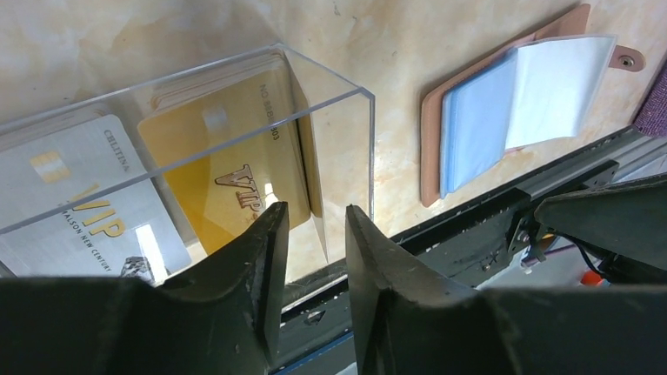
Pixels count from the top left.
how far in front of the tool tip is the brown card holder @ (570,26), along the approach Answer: roughly 16.9 cm
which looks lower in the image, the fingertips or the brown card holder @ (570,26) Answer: the fingertips
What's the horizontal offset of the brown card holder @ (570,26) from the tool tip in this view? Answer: right: 18.4 cm
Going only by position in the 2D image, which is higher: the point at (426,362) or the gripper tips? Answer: the gripper tips
